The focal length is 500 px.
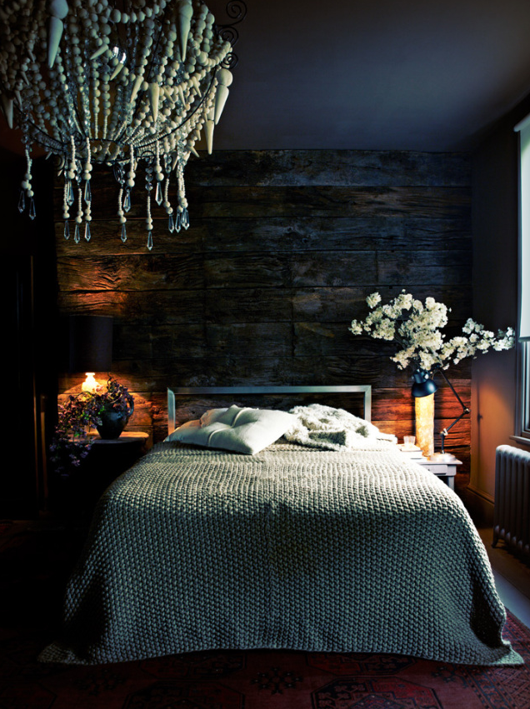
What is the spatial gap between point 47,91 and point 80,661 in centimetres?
201

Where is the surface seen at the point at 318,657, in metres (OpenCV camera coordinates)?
(0.20, 1.12, 1.82)

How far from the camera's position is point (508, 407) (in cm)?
313

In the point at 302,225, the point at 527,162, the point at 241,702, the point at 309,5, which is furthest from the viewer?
the point at 302,225

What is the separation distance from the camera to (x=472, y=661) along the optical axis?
1.74m

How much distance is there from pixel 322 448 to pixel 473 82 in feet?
6.99

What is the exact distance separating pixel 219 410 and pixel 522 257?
6.72 feet

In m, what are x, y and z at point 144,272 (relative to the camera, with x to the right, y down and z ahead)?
(-0.87, -0.60, 3.58)

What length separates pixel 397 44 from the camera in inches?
91.4

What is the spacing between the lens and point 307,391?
354cm

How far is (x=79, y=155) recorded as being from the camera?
6.49 ft

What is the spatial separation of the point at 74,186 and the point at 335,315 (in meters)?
2.01

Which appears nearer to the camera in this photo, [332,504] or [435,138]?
[332,504]

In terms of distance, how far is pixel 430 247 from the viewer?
362cm

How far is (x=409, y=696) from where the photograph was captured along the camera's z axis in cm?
160

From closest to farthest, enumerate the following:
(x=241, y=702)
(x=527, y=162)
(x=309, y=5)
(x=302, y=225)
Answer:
(x=241, y=702) < (x=309, y=5) < (x=527, y=162) < (x=302, y=225)

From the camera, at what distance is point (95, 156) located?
6.90 feet

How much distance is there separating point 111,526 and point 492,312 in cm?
275

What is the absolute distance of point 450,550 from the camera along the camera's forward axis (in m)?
1.77

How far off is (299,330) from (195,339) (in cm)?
76

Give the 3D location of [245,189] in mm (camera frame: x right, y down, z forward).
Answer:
(-141, -1190, 3581)

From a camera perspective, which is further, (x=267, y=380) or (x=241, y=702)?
(x=267, y=380)

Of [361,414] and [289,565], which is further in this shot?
[361,414]
